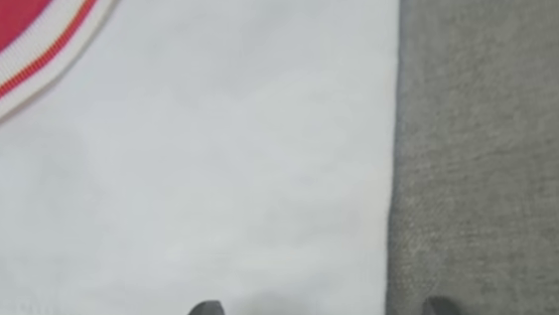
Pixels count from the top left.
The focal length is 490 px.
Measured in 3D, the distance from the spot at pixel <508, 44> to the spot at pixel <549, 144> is 1.8 cm.
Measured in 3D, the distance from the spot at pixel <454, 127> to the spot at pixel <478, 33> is 1.6 cm.
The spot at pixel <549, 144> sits 7.8 cm from the camera.
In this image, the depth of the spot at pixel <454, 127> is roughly 8.7 cm.
